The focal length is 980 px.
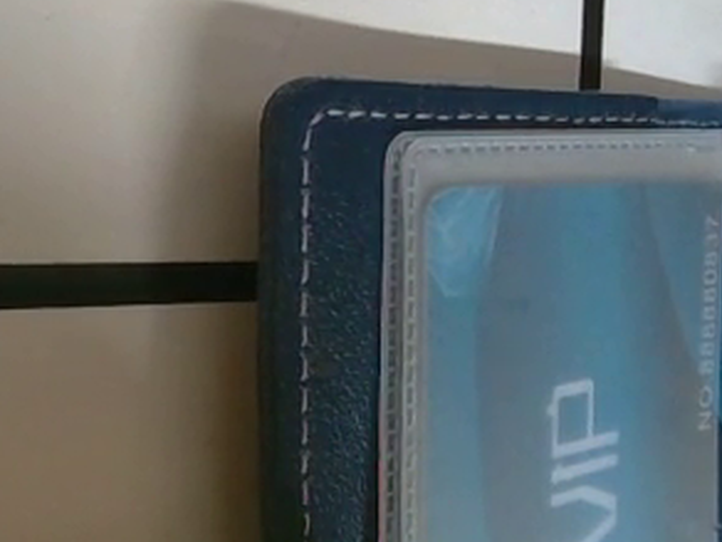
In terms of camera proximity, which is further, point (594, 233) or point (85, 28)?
point (594, 233)

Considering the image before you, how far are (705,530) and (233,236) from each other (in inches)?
2.98

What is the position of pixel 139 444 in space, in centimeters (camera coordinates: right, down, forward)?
(-2.1, 1.6, 9.2)

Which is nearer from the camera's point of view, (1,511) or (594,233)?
(1,511)

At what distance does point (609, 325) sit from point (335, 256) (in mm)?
40

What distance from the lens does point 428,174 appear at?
0.096 metres

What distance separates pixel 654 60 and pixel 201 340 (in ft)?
0.244

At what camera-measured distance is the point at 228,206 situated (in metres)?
0.095

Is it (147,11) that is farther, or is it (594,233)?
(594,233)

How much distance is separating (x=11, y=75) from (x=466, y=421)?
0.056m

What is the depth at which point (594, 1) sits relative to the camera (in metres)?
0.124

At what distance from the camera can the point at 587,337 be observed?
0.112 m

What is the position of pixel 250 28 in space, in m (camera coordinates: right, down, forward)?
(-0.011, -0.024, 0.095)

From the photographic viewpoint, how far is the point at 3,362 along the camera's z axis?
0.083m

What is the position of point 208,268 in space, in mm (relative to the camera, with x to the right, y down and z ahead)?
(-15, 0, 95)

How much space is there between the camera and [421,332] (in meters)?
0.097

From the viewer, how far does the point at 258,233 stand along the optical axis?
0.098 metres

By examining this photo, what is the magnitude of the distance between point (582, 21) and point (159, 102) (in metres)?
0.059

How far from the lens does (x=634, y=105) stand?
0.375 ft

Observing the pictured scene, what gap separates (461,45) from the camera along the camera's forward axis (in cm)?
11.2
